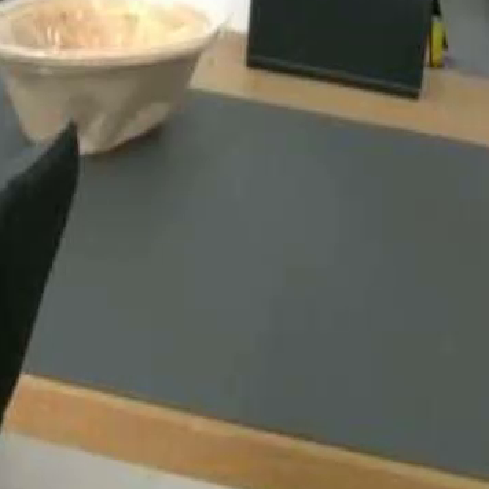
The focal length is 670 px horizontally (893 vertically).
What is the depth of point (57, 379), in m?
0.301
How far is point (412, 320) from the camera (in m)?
0.374
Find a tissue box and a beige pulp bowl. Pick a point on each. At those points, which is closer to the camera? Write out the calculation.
Tissue box: pixel (331, 24), depth ≈ 73.1 cm
Beige pulp bowl: pixel (98, 61), depth ≈ 42.9 cm
Comparison: 42.9 < 73.1
Closer: beige pulp bowl
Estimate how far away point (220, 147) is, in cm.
54.0
